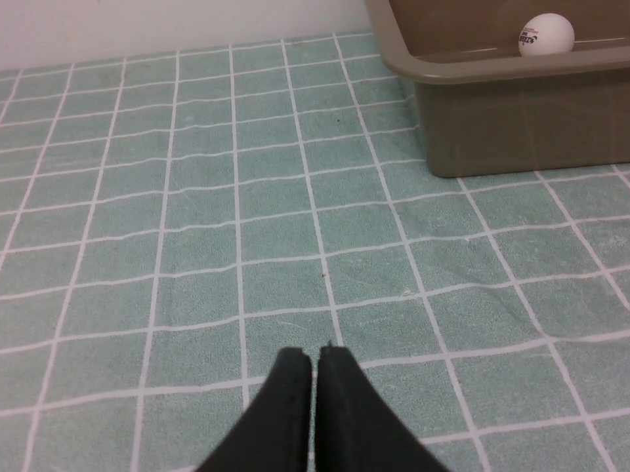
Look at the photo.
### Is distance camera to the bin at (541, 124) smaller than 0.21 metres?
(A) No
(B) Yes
A

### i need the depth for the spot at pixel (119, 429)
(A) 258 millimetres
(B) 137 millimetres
A

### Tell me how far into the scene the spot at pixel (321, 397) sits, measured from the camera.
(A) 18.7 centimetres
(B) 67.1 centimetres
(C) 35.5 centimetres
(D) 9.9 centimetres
D

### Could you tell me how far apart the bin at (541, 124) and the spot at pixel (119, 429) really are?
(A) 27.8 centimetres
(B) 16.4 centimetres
A

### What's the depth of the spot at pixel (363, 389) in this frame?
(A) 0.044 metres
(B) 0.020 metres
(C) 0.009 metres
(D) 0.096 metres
D

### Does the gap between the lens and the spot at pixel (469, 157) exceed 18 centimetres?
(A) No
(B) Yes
B

